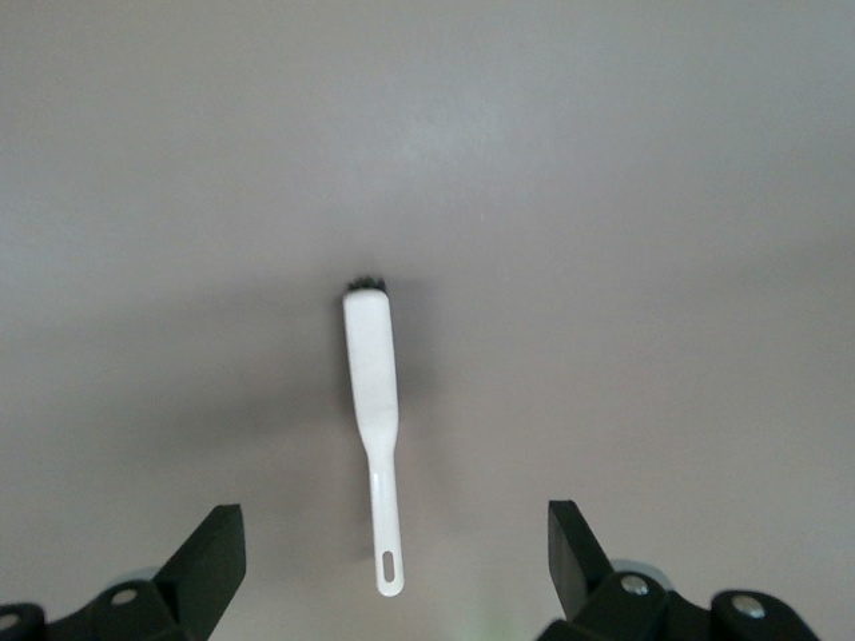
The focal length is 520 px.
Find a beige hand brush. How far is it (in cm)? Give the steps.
Location: (374, 399)
Edge pixels: (364, 288), (395, 595)
Apparent span = √((395 − 364)² + (595 − 288)²) = 309 px
Real span ≈ 28.0 cm
Distance = focal length × real span ÷ apparent span = 520 × 28.0 ÷ 309 = 47.1 cm
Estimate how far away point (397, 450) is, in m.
0.533
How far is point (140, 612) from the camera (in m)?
0.099
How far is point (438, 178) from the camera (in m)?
0.473
